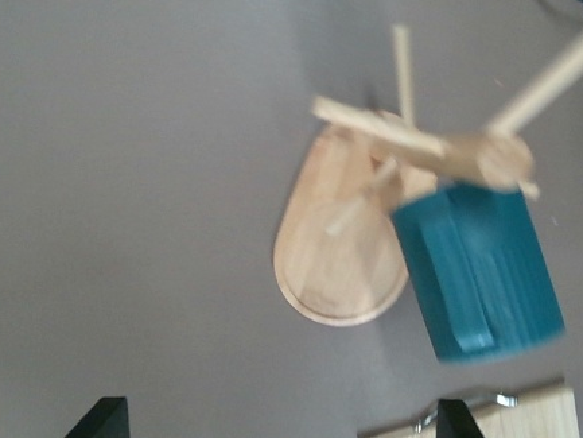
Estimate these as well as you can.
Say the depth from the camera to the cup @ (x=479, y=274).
Depth: 26.5cm.

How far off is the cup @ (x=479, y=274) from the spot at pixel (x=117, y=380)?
41.6cm or so.

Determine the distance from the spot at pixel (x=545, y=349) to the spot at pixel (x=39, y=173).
Estimated: 55.3cm.

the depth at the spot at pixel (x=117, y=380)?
Estimated at 54.3cm.

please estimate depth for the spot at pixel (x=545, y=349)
Around 55.5cm.

